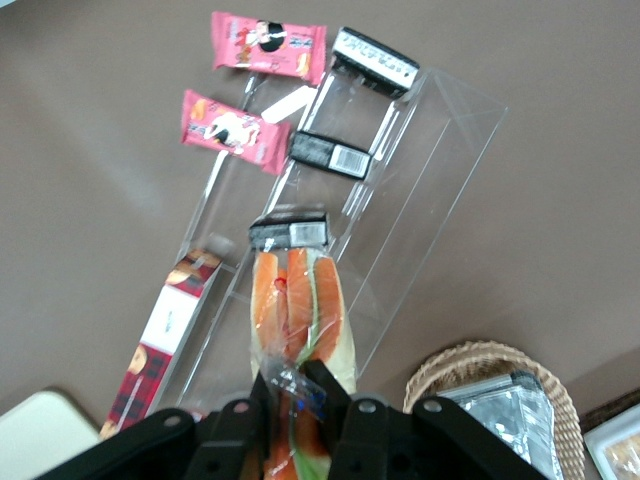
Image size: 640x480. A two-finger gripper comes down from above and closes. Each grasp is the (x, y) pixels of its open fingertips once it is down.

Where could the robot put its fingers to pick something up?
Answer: [[322, 181], [338, 128]]

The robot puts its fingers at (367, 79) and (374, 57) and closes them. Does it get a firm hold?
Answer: No

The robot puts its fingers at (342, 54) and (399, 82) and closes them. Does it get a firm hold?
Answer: No

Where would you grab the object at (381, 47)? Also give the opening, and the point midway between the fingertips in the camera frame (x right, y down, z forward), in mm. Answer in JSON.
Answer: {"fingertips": [[358, 96], [383, 39]], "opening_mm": 54, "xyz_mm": [43, -159, 354]}

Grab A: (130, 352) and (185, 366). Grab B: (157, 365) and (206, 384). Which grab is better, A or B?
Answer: A

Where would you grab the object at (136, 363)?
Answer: [[139, 336], [188, 357]]

